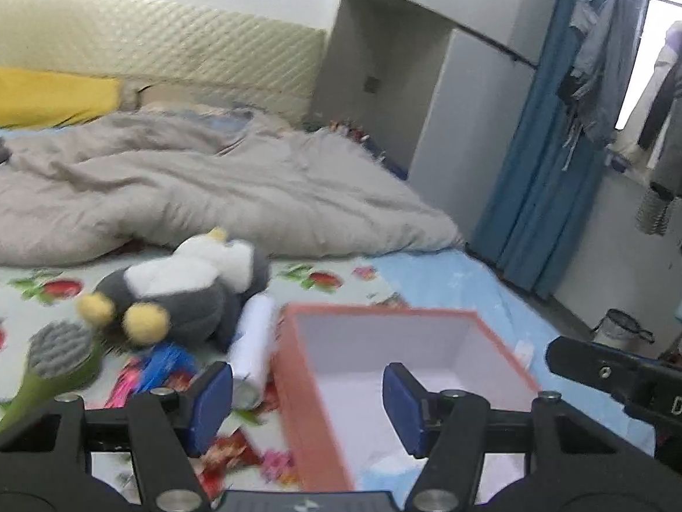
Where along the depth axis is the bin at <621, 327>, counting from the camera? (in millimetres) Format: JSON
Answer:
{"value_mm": 1752}
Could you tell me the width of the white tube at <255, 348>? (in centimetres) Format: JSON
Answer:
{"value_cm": 6}
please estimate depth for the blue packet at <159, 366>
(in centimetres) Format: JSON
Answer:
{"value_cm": 47}
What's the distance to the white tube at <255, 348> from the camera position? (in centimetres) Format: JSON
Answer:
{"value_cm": 56}
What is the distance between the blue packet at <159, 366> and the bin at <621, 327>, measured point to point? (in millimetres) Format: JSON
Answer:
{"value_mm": 2169}
